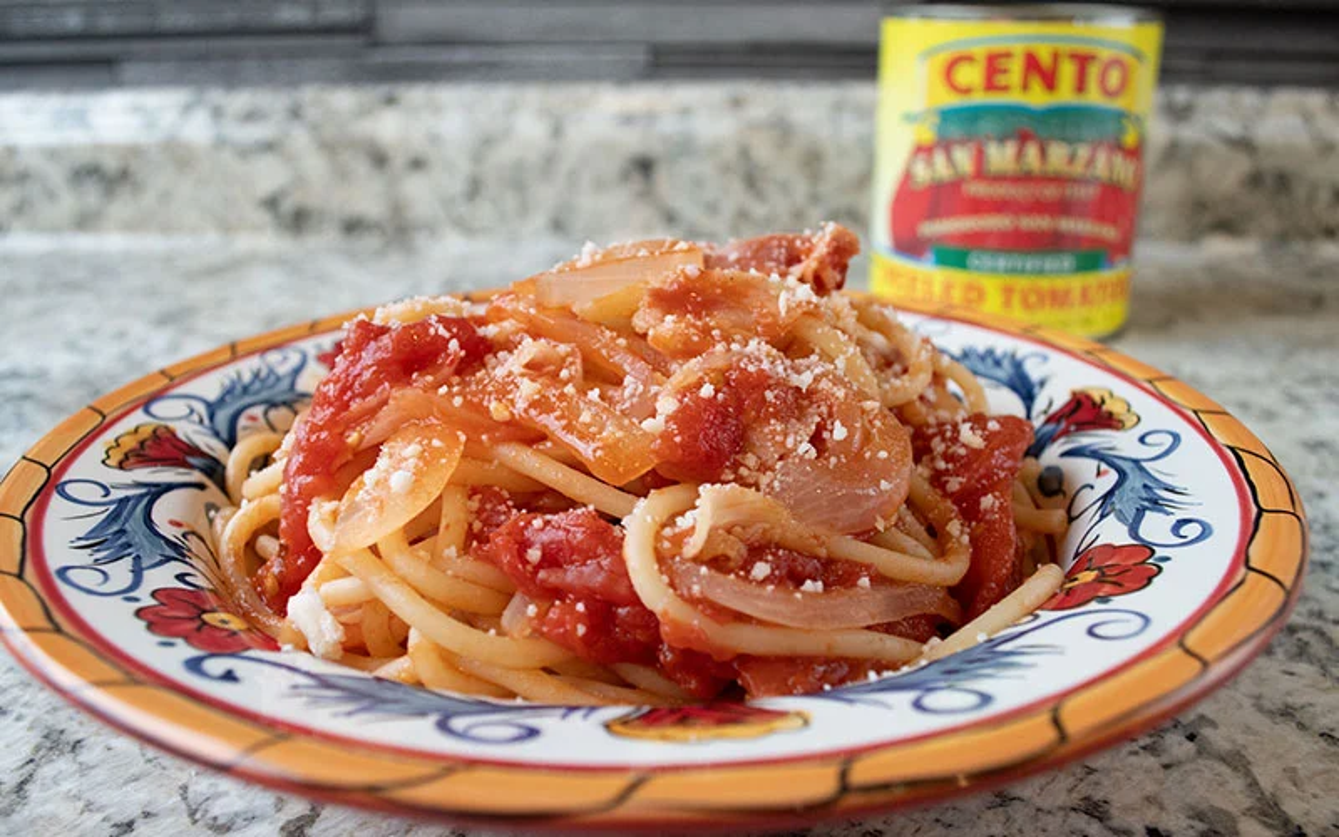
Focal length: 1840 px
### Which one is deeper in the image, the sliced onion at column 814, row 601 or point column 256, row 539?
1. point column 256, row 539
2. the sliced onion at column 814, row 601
1

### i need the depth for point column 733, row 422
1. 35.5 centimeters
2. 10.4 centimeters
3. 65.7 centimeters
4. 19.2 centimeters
1

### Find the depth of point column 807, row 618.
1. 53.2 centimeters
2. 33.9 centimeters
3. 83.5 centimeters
2

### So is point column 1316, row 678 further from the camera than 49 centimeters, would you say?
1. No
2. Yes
1

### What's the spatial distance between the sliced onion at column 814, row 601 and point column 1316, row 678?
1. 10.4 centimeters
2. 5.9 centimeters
1

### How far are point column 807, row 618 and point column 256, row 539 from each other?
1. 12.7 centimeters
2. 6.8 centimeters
1

